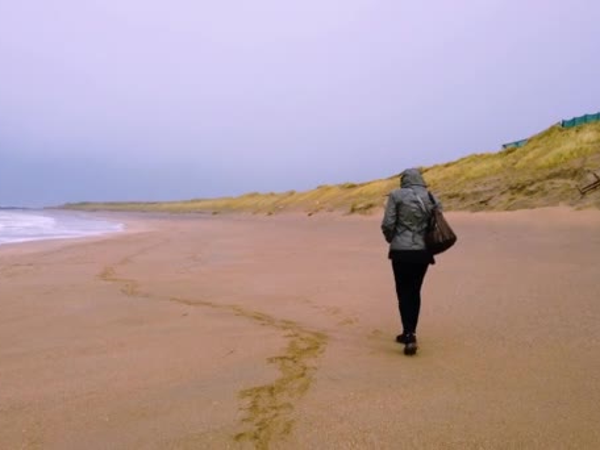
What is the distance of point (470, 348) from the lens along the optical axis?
12.5ft

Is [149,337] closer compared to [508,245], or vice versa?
[149,337]

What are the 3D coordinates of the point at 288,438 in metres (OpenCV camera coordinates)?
(-0.06, 1.15, 2.47)

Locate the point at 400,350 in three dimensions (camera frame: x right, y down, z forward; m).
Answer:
(0.89, 1.10, 3.95)

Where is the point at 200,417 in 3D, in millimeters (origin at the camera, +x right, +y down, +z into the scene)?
(-582, 1143, 2770)

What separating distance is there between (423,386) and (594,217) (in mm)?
11434

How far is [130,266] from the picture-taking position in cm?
989

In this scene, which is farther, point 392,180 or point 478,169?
point 392,180

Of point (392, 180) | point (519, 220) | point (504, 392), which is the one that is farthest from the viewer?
point (392, 180)

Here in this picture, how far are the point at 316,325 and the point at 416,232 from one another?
5.19ft

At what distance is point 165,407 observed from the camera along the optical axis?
2.94m

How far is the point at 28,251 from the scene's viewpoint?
42.2 ft

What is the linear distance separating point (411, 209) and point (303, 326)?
174 centimetres

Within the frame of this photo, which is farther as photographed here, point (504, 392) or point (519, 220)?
point (519, 220)

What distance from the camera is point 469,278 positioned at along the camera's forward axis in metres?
6.67

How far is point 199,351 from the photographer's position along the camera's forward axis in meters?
4.01

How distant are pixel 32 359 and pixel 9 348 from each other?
514 mm

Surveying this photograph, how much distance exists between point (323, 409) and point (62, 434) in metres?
1.47

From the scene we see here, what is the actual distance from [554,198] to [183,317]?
15.6m

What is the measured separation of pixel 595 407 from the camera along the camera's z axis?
256cm

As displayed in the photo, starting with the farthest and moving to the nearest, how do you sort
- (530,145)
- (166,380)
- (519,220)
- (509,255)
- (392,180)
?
(392,180) → (530,145) → (519,220) → (509,255) → (166,380)

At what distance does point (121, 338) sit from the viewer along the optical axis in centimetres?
450

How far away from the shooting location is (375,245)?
40.1ft
